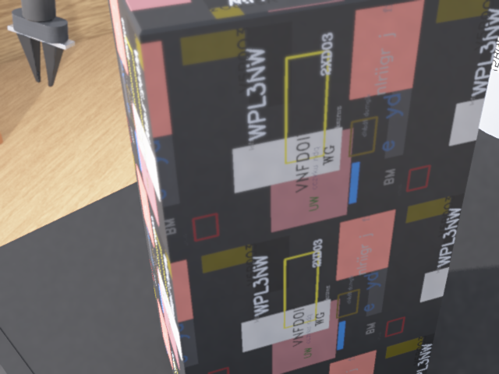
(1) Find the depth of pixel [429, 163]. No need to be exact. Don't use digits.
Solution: One hundred eighty-six millimetres
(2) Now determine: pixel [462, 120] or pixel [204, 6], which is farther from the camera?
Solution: Pixel [462, 120]
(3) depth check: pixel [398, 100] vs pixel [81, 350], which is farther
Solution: Pixel [81, 350]
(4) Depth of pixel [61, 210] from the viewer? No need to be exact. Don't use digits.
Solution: Two thousand four hundred fifty-four millimetres
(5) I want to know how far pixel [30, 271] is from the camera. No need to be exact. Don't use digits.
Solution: Three hundred nine millimetres
